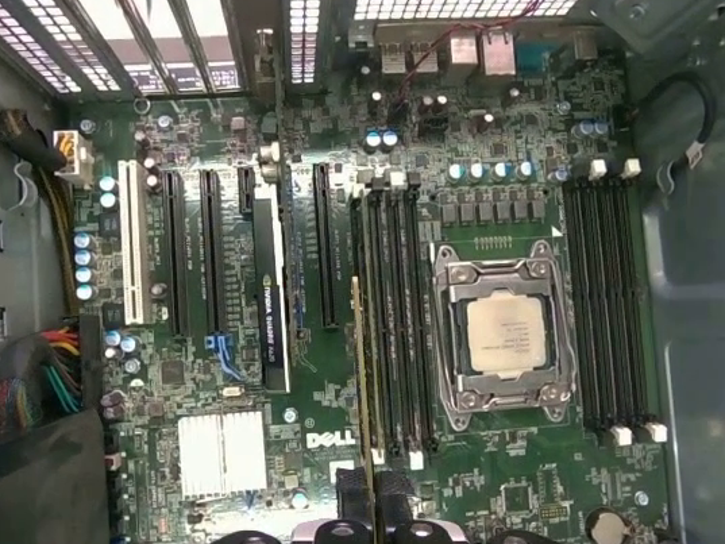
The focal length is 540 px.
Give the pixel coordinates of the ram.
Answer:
(359, 362)

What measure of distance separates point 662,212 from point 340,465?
23.1 cm

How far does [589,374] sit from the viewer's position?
30.5 centimetres

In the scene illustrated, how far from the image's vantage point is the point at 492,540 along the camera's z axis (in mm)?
110

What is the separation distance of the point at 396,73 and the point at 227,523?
0.261m

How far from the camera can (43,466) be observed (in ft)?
0.644

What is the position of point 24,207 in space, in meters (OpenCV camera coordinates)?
(-0.160, -0.031, 0.245)

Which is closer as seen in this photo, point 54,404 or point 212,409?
point 54,404

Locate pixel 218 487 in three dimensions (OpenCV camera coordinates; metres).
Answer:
(-0.076, 0.113, 0.273)

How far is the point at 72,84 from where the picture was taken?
267 millimetres

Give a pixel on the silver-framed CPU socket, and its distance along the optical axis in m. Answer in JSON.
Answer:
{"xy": [504, 338], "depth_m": 0.297}

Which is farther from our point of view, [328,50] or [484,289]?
[484,289]

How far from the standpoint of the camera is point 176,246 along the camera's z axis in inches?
11.16

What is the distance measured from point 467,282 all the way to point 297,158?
4.64 inches

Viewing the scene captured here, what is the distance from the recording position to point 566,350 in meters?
0.306

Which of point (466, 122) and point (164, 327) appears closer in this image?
point (164, 327)

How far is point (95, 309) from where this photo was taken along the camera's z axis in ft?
0.905

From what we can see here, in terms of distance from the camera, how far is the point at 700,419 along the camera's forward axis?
0.286m

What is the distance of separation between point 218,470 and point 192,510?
2.9 cm
